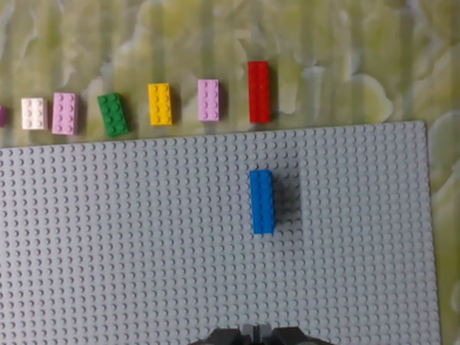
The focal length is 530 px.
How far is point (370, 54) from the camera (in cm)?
42.2
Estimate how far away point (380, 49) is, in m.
0.423
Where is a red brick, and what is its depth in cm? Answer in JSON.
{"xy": [259, 90], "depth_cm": 41.2}
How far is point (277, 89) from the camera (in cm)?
42.1
